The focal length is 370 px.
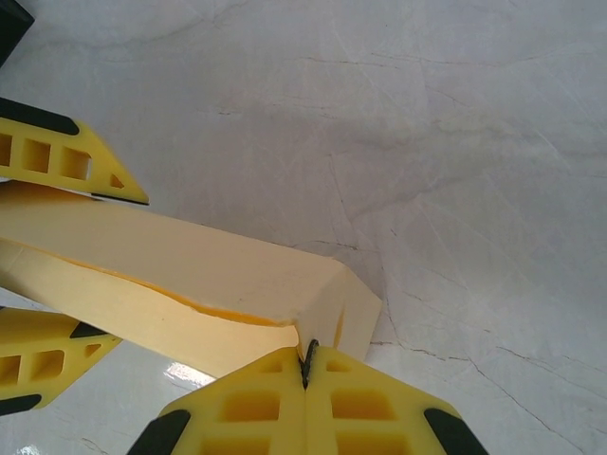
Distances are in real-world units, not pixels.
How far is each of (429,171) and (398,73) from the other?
6.3cm

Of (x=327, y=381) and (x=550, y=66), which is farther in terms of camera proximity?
(x=550, y=66)

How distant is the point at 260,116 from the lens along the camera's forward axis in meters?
0.243

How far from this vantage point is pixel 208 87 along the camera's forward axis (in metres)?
0.257

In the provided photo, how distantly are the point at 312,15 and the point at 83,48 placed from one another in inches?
7.49

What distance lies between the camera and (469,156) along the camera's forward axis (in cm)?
20.3

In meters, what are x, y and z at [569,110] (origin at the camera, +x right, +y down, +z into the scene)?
(0.140, -0.061, 0.191)

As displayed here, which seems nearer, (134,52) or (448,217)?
(448,217)

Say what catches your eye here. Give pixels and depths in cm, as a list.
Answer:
- box [191, 260]: 11.1 cm

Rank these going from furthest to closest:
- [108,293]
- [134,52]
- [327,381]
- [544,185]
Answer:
1. [134,52]
2. [544,185]
3. [108,293]
4. [327,381]

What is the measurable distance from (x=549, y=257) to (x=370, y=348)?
10.2 cm

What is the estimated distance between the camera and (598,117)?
187 millimetres

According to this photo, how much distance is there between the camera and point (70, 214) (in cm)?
13.1

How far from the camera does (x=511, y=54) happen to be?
0.203m

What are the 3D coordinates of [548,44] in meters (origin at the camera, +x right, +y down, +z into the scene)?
(0.134, -0.099, 0.198)

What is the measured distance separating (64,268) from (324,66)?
18.6 cm

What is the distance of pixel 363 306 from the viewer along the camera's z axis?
16.6 cm

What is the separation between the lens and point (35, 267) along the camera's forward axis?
12.7 cm
